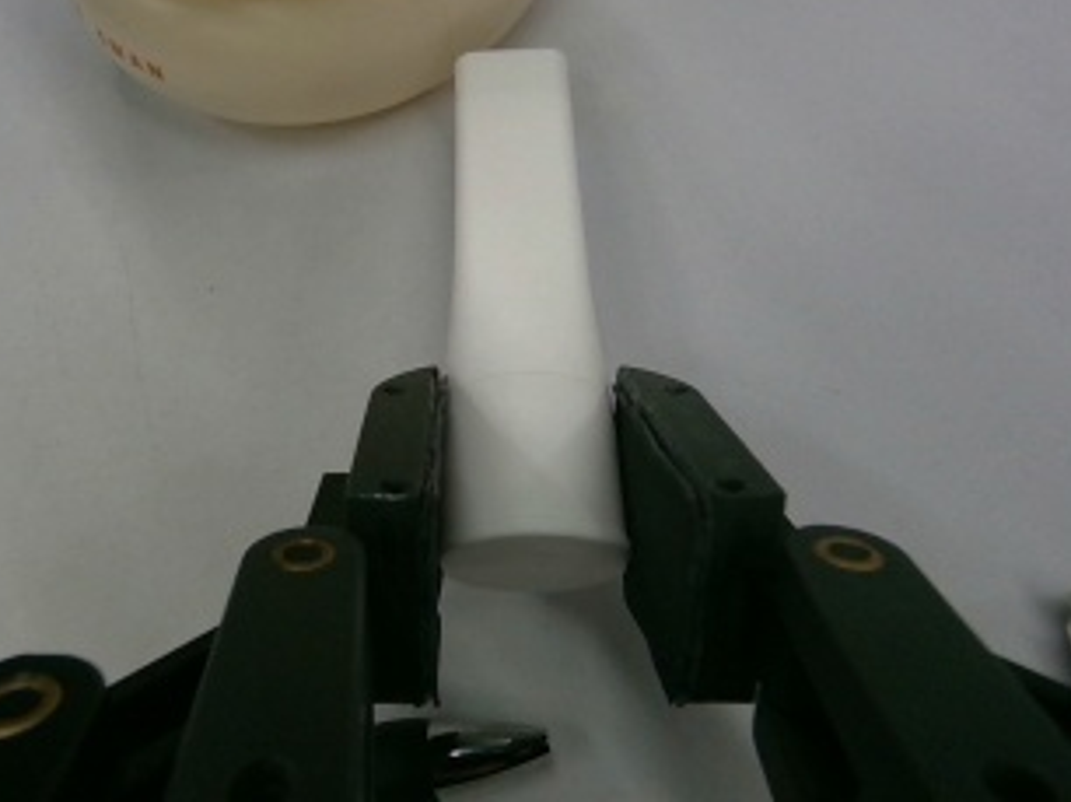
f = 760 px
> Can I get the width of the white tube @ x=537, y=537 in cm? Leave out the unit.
1.7
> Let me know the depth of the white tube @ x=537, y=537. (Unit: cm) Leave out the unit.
7.8
